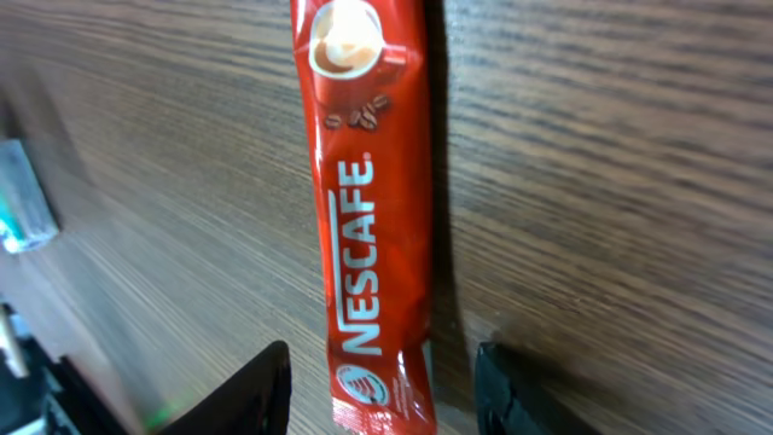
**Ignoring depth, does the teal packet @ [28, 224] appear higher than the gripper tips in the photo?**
yes

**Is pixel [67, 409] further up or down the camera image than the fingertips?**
down

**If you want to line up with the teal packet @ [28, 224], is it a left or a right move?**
left

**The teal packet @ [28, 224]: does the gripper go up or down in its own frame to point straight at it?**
down

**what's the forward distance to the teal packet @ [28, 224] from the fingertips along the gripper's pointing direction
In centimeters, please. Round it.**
17

